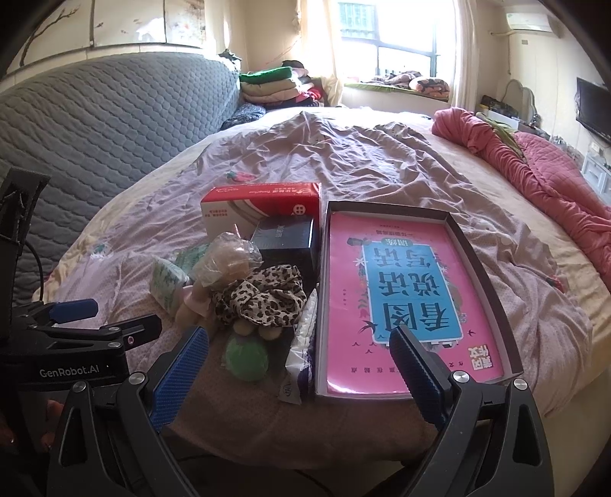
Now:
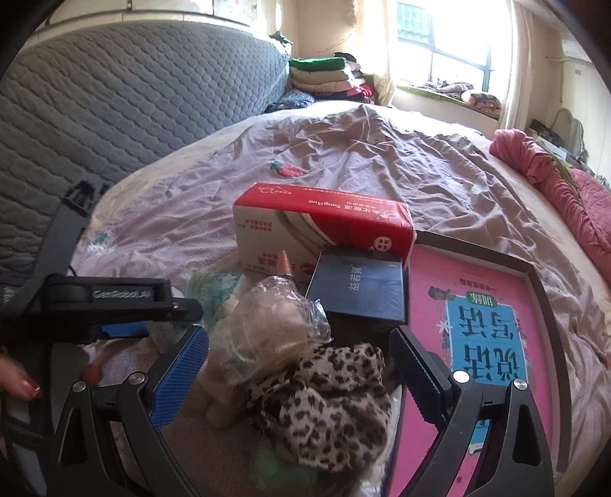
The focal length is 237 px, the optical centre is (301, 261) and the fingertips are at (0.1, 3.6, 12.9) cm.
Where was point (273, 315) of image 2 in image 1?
[226, 247]
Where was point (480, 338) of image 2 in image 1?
[395, 267]
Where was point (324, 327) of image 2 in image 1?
[257, 255]
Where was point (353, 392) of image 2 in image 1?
[277, 287]
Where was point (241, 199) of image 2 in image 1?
[204, 199]
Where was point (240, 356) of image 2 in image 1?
[209, 269]
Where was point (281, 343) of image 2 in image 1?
[231, 261]
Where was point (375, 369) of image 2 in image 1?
[290, 275]
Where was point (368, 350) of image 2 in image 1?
[287, 266]
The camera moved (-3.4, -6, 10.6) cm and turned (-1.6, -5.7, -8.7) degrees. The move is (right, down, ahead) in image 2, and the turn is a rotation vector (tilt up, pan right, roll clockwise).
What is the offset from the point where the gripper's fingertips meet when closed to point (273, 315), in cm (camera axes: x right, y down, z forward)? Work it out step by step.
Same point in image 1: (226, 247)
Lens distortion: small
Without the rotation = (226, 247) rotated by (1.6, 5.7, 8.7) degrees = (254, 232)
Disparity in y = 232 - 315 = -83 px
Pixels from centre = 232 - 261 = -29 px
Depth = (focal length × move down - pixels from centre × move ahead) / disparity = (237 × (-6) - (-29) × 10.6) / (-83) = (-1422 - (-307.4)) / (-83) = -1114.6 / (-83) = 13.4 cm
Right of the camera = (x - centre x) × depth / focal length = (273 - 301) × 13.4 / 237 = -1.6 cm
Down from the camera = (y - centre y) × depth / focal length = (315 - 261) × 13.4 / 237 = 3.1 cm
Offset = (right, down, depth) - fingertips = (-1.6, 3.1, 13.4) - (0.1, 3.6, 12.9) = (-1.7, -0.5, 0.5) cm
Would the fingertips close on that exact spot? maybe
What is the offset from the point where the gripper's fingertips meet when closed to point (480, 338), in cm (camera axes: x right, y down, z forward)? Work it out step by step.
Same point in image 1: (395, 267)
Lens distortion: too large to triangulate
Depth ≈ 18.5 cm
Right of the camera ≈ 18.9 cm
Down from the camera ≈ 8.1 cm
Offset = (right, down, depth) - fingertips = (18.9, 8.1, 18.5) - (0.1, 3.6, 12.9) = (18.8, 4.5, 5.6) cm
Would the fingertips close on that exact spot? no
